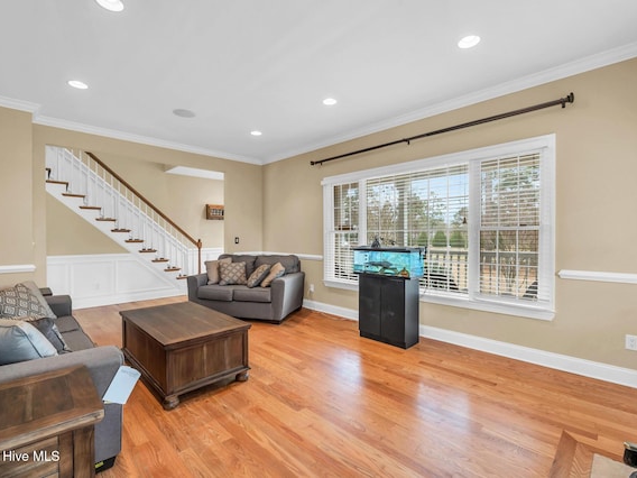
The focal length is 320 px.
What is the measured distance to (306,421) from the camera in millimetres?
2136

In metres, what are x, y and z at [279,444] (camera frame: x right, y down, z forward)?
(-0.23, 1.21, 1.91)

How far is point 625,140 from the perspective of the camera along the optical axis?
2552mm

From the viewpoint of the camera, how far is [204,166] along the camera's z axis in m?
5.35

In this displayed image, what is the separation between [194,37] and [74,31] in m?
0.81

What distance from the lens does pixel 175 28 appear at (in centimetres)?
222

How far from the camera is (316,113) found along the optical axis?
12.5ft

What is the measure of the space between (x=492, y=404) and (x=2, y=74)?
485 cm

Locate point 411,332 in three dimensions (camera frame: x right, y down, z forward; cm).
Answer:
(100, 102, 351)

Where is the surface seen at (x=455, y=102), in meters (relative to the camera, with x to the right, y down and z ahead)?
(1.45, -1.44, 3.42)

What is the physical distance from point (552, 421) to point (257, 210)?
502 cm

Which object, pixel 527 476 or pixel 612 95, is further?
pixel 612 95

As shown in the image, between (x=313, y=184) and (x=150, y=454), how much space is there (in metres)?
3.99

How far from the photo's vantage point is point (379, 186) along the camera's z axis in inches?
166

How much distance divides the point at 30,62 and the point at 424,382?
165 inches

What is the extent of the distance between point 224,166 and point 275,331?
3053 millimetres

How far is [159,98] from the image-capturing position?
332 cm

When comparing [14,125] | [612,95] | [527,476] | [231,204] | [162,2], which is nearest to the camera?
[527,476]

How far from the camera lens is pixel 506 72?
286 centimetres

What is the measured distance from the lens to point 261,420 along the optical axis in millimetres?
2152

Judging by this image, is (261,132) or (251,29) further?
(261,132)

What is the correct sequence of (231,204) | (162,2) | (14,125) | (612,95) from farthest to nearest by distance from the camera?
(231,204) > (14,125) > (612,95) > (162,2)

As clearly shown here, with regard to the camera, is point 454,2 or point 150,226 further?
point 150,226
